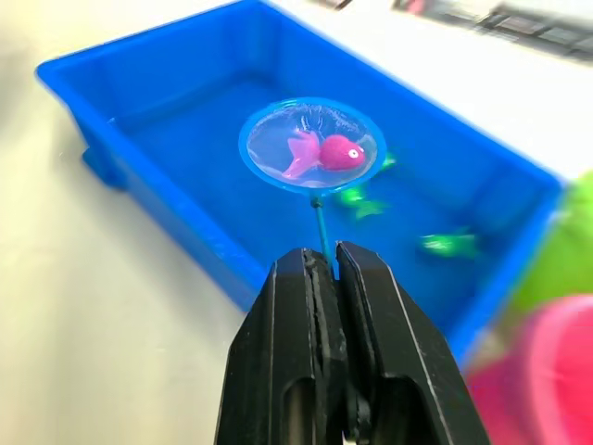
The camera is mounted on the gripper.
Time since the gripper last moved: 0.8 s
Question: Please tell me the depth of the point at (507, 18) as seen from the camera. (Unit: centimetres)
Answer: The depth is 62.7 centimeters.

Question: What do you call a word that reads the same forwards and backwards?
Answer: A word like that is called a palindrome.

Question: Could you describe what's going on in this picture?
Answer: A black gripper is holding a small blue-rimmed net with a pink toy fish in it, above a blue plastic bin. A few blurry green objects lie in the bin, which sits on a pale surface. Something bright pink and something lime green can be seen off to the right.

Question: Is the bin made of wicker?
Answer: No, it looks like plastic.

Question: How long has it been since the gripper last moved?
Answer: It has been 0.8 s since the gripper last moved.

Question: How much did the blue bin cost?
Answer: The photo doesn't show what the bin cost, so I can't tell.

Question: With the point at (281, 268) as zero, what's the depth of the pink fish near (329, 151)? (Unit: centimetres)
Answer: Around 12.8 centimeters deeper.

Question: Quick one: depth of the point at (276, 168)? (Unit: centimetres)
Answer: The depth is 19.6 centimeters.

